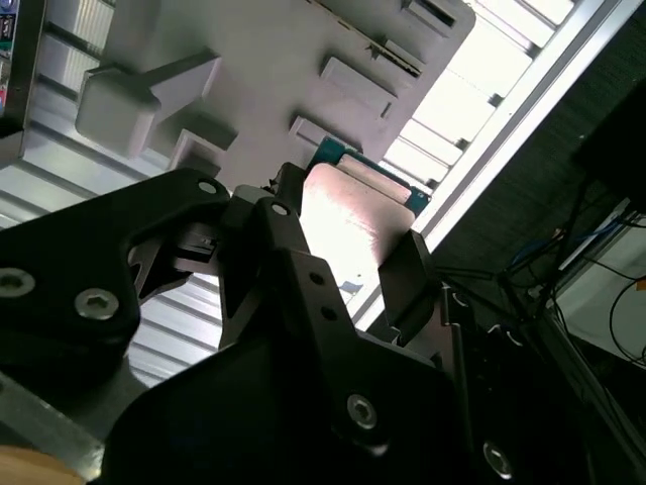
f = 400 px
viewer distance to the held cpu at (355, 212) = 0.15 metres.
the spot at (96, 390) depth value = 0.06 metres.
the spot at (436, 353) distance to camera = 0.10 metres.
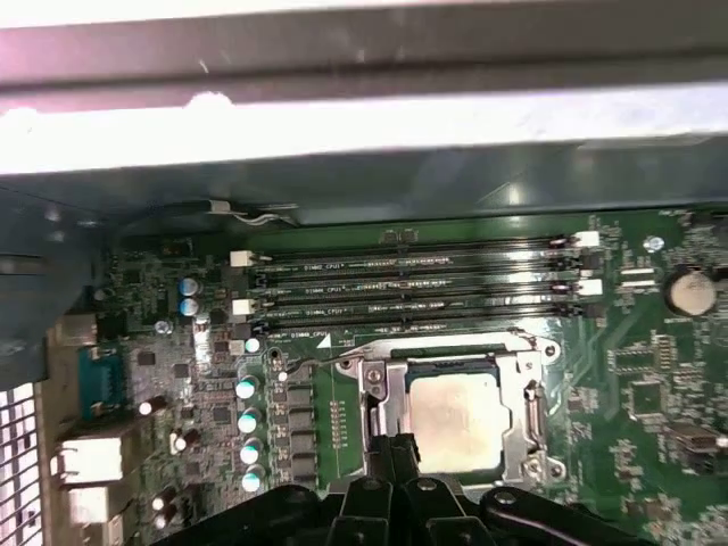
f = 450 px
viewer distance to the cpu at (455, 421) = 0.20 metres.
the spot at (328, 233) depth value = 0.21 metres.
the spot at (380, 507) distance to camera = 0.10 metres.
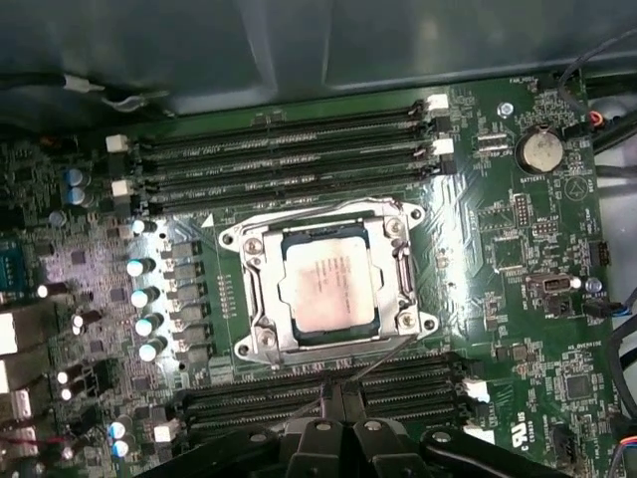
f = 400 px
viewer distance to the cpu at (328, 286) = 0.19 metres.
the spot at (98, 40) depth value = 0.13 metres.
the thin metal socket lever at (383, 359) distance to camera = 0.20 metres.
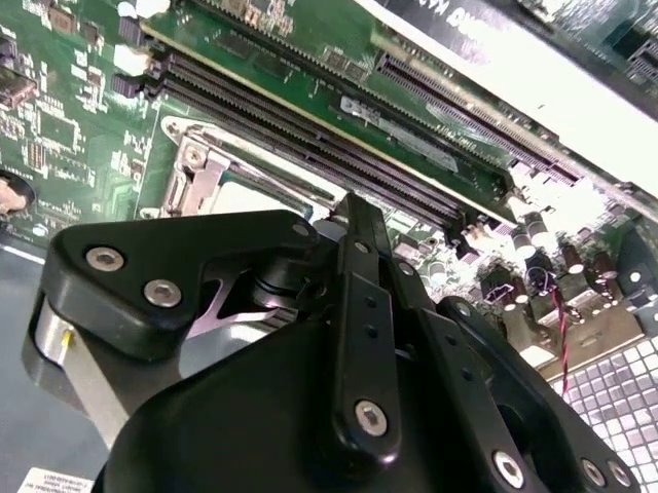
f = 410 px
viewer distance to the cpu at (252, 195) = 0.18 metres.
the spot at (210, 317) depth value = 0.10 metres.
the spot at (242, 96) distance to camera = 0.15 metres.
